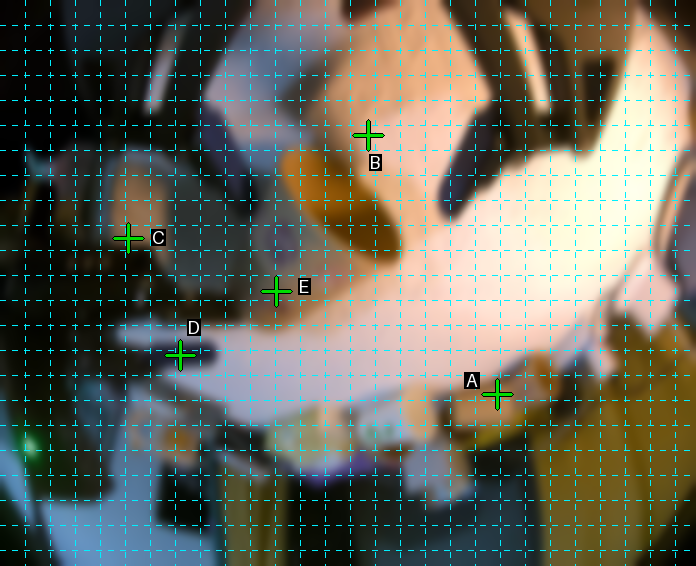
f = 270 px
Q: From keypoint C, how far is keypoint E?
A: About 150 mm, straight-line.
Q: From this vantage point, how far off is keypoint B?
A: That's 128 mm.
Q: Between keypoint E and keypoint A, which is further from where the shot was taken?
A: Keypoint A, it's more distant.
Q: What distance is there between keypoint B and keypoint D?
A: Around 191 mm, point to point.
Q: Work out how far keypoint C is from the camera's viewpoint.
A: The depth is 153 mm.
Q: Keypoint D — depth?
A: It's about 161 mm away.
